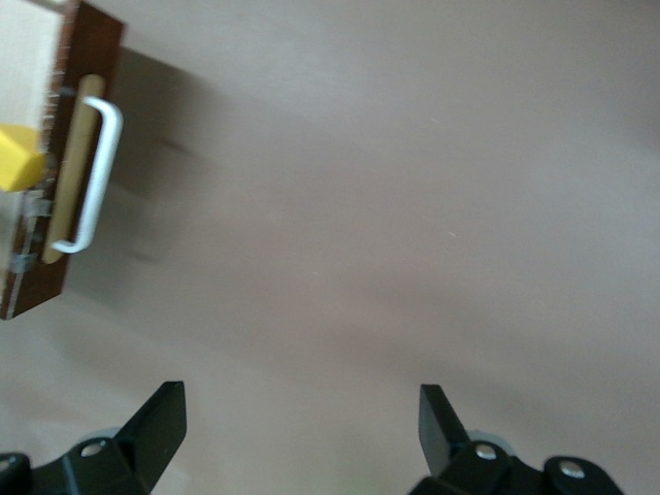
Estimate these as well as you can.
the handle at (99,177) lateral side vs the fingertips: left
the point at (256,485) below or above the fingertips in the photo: below
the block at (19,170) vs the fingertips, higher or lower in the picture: higher
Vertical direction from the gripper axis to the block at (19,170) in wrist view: up
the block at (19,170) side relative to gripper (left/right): left
